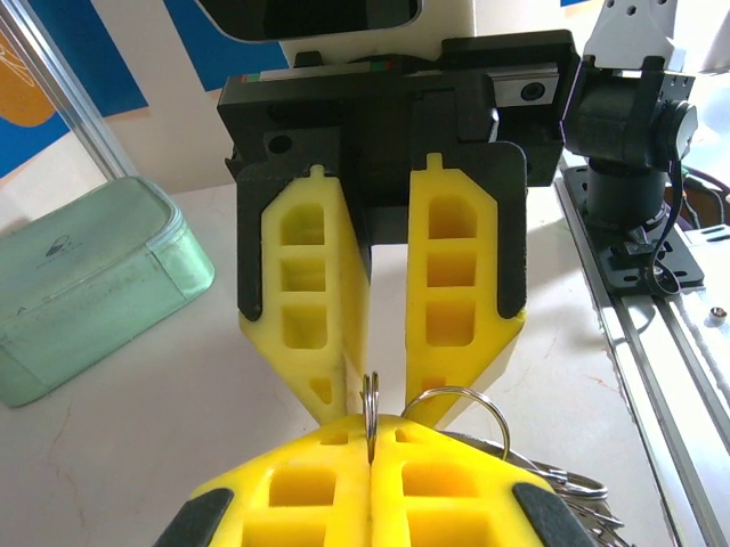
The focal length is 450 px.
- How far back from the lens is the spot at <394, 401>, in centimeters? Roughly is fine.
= 34
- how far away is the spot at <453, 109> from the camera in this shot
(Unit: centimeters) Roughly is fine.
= 10
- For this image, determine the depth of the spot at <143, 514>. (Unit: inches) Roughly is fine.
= 13
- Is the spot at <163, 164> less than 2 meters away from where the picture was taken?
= yes
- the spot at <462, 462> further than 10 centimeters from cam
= no
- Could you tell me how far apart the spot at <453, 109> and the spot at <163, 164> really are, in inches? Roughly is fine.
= 33
